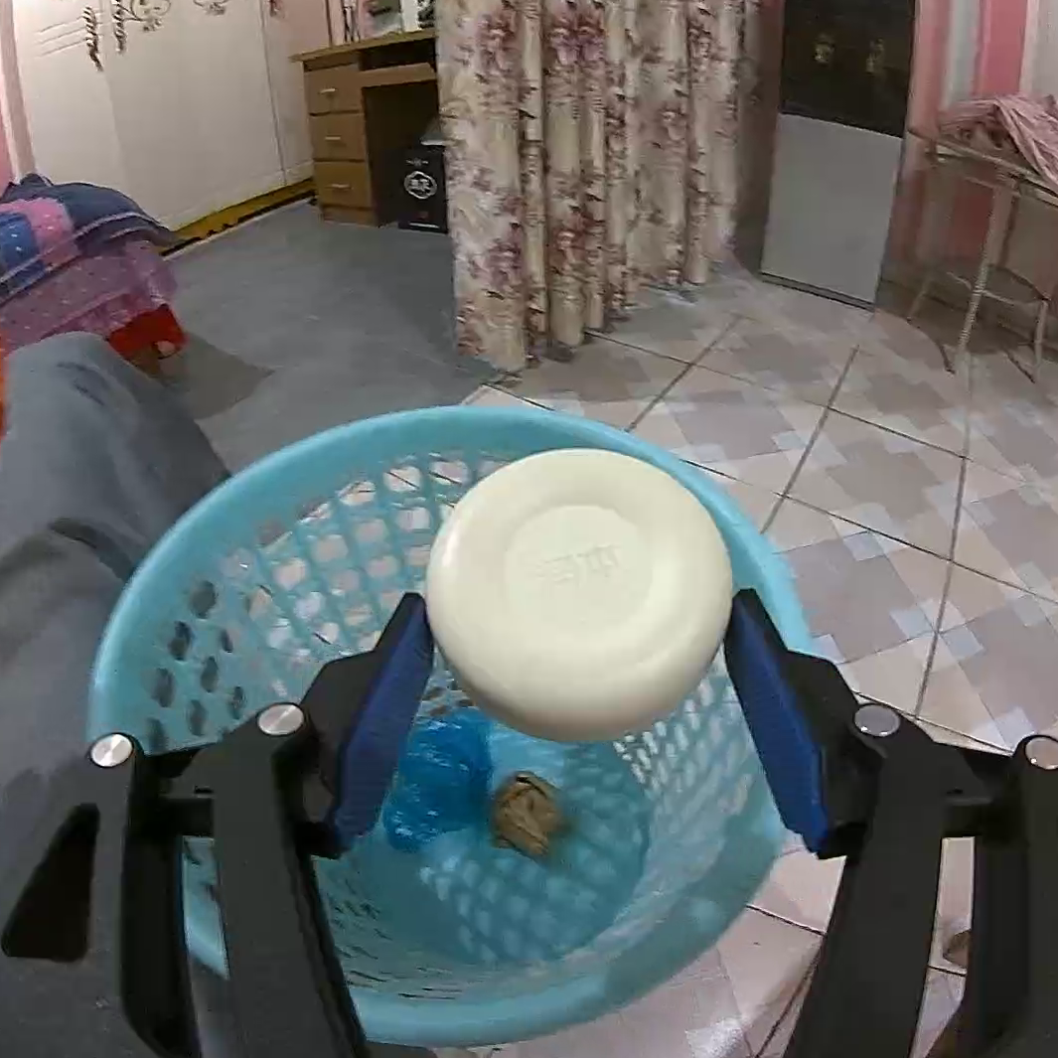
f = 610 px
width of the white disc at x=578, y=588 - 6 centimeters
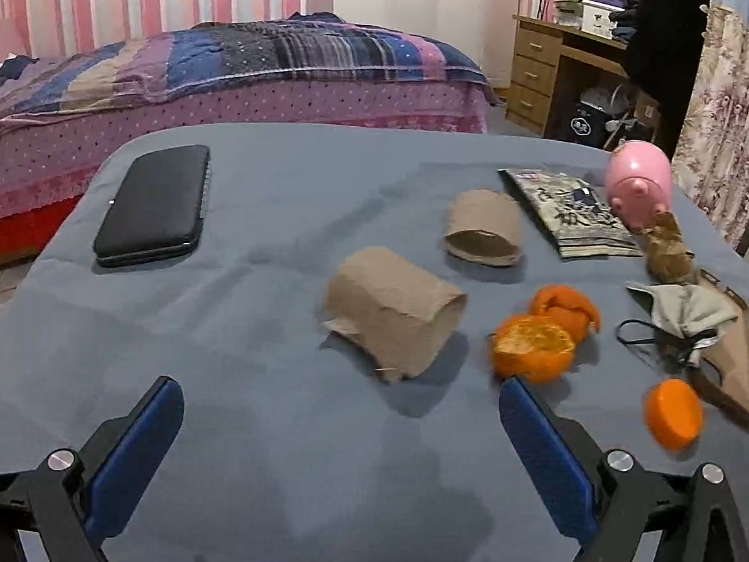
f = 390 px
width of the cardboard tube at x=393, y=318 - 7 centimeters
